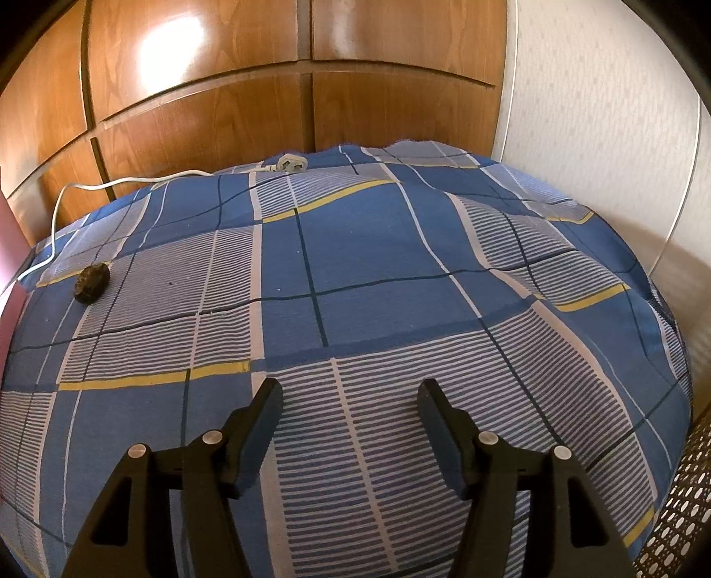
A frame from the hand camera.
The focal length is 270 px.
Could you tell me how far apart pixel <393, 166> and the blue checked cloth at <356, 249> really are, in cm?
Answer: About 21.6 centimeters
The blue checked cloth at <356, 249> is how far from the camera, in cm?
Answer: About 20.4 centimeters
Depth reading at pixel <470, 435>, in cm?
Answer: About 7.4 centimeters
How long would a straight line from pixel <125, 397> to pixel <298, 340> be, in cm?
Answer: About 11.2 centimeters
